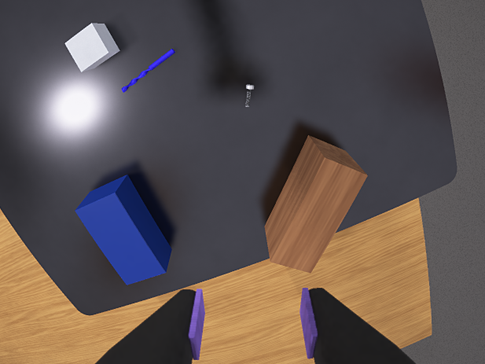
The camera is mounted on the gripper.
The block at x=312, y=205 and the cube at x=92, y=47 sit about 242mm from each other.
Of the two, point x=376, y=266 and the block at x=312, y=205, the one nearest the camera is the block at x=312, y=205.
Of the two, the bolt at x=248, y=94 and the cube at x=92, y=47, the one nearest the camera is the cube.
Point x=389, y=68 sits 311mm from the camera.
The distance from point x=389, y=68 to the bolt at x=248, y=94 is 147mm.
